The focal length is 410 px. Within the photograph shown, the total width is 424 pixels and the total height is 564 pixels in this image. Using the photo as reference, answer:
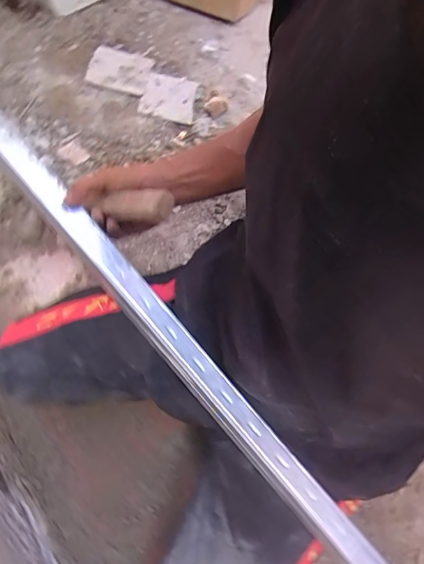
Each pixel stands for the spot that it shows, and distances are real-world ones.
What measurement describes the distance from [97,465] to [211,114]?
0.92 meters

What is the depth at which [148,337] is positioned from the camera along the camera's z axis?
466 mm

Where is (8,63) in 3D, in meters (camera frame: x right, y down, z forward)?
(-0.561, -0.603, 1.116)

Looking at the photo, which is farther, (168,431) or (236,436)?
(168,431)

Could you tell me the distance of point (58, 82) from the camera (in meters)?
1.11

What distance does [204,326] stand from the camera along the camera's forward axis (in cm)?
49.8

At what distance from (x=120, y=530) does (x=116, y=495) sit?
51mm

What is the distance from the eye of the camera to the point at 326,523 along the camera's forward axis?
453mm

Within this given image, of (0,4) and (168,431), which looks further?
(0,4)

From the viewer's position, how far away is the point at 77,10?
1237 millimetres

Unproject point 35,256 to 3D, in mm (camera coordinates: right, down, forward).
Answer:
(-372, -54, 854)

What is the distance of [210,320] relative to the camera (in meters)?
0.50

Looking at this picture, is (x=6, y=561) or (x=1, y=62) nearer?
(x=6, y=561)

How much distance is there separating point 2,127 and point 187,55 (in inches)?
36.31

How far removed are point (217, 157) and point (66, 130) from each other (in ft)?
2.38

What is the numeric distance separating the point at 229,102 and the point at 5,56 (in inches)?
25.16

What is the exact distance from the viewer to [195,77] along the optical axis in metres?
1.20

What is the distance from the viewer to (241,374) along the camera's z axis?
0.45 m

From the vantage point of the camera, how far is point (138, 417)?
2.357 feet

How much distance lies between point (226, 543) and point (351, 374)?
334 millimetres

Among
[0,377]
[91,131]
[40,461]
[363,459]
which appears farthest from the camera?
[91,131]

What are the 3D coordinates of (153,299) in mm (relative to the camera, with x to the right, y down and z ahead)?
(-68, 20, 475)

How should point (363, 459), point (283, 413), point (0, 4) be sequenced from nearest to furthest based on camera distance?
point (283, 413) < point (363, 459) < point (0, 4)
